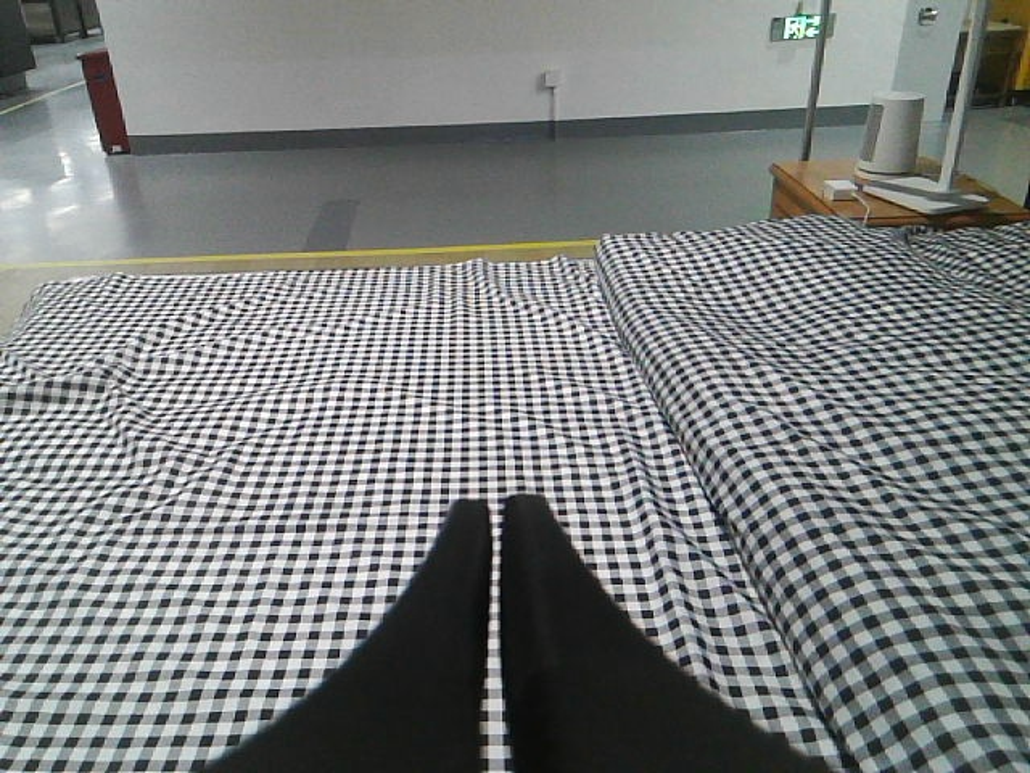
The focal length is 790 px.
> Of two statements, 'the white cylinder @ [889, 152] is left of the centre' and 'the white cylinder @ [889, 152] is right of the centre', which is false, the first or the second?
the first
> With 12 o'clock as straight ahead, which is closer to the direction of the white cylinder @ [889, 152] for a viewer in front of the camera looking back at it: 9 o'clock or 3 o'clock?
9 o'clock
